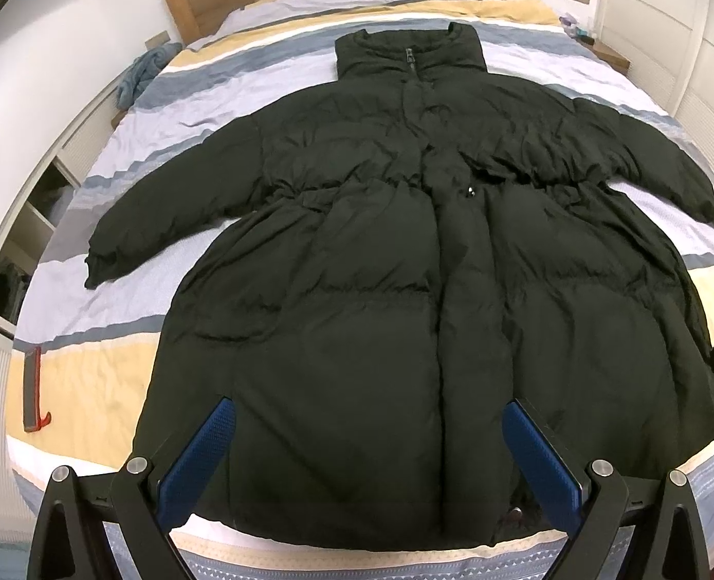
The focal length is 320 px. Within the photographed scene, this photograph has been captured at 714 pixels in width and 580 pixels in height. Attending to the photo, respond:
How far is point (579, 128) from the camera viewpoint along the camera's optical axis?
327 millimetres

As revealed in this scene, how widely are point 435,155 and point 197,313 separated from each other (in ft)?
1.020

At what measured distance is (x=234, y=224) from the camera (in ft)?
1.010

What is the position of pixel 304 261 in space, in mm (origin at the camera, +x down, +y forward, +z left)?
(-25, 262, 45)

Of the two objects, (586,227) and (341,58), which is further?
(341,58)

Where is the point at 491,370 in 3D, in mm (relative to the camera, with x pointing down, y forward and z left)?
(52, 181, -86)

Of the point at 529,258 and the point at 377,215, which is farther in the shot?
the point at 377,215

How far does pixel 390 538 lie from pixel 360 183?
1.036 ft

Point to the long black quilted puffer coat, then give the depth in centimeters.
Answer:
(414, 284), 22.4 centimeters

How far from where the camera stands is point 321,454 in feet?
0.602

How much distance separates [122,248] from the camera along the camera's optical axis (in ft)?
1.123

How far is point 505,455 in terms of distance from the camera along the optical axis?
0.158 m

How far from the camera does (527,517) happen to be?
143mm

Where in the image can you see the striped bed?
[79, 367]

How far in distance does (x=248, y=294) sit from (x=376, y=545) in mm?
227

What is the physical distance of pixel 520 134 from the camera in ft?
0.992

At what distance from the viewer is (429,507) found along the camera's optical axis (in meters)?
0.159

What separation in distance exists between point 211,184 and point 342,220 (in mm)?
221

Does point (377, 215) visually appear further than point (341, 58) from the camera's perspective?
No
